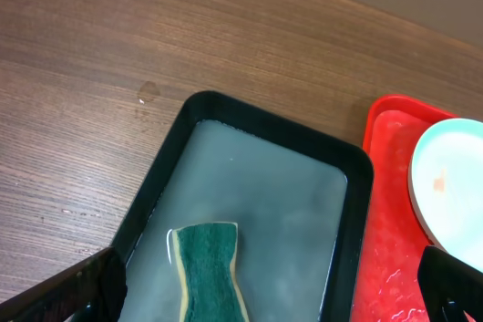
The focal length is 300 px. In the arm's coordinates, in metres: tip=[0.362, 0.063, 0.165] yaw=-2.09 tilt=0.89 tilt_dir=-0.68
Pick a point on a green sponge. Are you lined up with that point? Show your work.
Green sponge: pixel (205, 241)
Going straight down, the gripper lands at: (232, 278)
Gap right in the image: about -0.023 m
Gap up in the image: about 0.027 m
Image right, in the arm's axes = (cos(yaw), sin(yaw)) = (cos(-2.09), sin(-2.09)) = (-0.496, -0.868)
Image up, in the arm's axes = (-sin(yaw), cos(yaw)) = (0.868, -0.496)
Move = gap right * image right + gap up * image up = -0.023 * (-0.496, -0.868) + 0.027 * (0.868, -0.496) = (0.035, 0.007) m
Target = tip + move = (0.362, 0.063) + (0.035, 0.007) = (0.397, 0.070) m
Length of the move = sqrt(0.035^2 + 0.007^2) = 0.036 m
Lined up (within 0.02 m)? 0.036 >= 0.02, so no
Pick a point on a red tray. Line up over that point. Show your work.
Red tray: pixel (387, 296)
Going straight down, the gripper lands at: (232, 278)
Gap right in the image: about 0.148 m
Gap up in the image: about -0.012 m
Image right, in the arm's axes = (cos(yaw), sin(yaw)) = (cos(-2.09), sin(-2.09)) = (-0.496, -0.868)
Image up, in the arm's axes = (-sin(yaw), cos(yaw)) = (0.868, -0.496)
Move = gap right * image right + gap up * image up = 0.148 * (-0.496, -0.868) + (-0.012) * (0.868, -0.496) = (-0.084, -0.123) m
Target = tip + move = (0.362, 0.063) + (-0.084, -0.123) = (0.278, -0.060) m
Length of the move = sqrt((-0.084)^2 + (-0.123)^2) = 0.149 m
Lined up already (within 0.02 m)? 0.149 >= 0.02, so no
